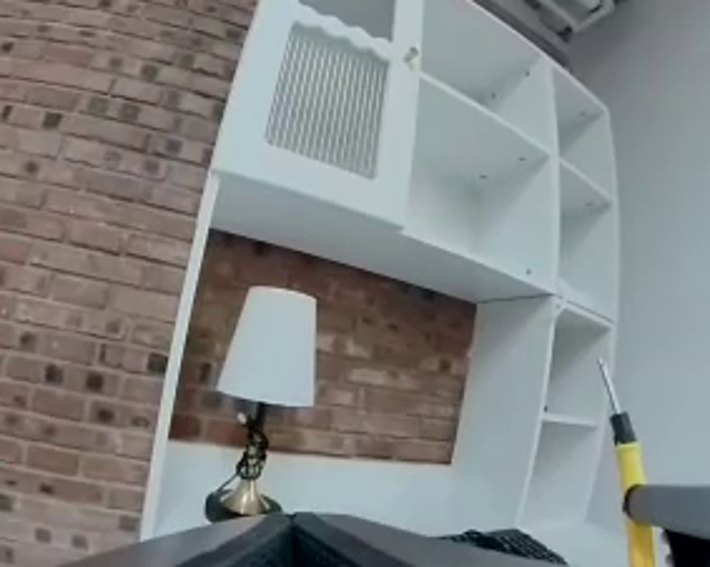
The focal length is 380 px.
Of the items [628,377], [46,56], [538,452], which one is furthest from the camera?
[628,377]

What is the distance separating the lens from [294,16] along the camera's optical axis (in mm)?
571

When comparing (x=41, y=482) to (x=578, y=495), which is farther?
(x=578, y=495)

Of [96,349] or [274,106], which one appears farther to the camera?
[96,349]

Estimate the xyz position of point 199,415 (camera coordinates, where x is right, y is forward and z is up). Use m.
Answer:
(-0.320, 0.710, -0.273)

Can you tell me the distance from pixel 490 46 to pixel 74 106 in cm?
101.0

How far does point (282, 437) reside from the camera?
0.787 metres

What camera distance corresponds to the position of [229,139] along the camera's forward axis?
0.491 m

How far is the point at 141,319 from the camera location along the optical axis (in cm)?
68.5

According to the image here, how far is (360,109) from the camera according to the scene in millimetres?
606

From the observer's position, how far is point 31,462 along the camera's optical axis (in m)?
0.533

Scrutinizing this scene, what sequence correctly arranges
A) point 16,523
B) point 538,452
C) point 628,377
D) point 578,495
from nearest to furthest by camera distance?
point 16,523 < point 578,495 < point 538,452 < point 628,377

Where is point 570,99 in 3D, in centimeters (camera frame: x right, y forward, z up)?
(63.6, 102.9, 54.1)

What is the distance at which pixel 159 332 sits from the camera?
2.292ft

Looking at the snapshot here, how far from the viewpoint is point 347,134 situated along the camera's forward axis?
586 millimetres

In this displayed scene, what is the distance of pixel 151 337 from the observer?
0.690 m

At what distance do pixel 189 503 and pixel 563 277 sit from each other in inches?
43.11

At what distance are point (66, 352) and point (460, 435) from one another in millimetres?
927

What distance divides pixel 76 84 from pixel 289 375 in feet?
2.626

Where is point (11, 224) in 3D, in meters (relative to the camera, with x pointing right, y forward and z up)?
(-0.683, 0.580, 0.143)

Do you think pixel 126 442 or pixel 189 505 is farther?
pixel 126 442

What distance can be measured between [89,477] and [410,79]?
992mm

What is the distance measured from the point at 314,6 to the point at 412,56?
0.638 feet
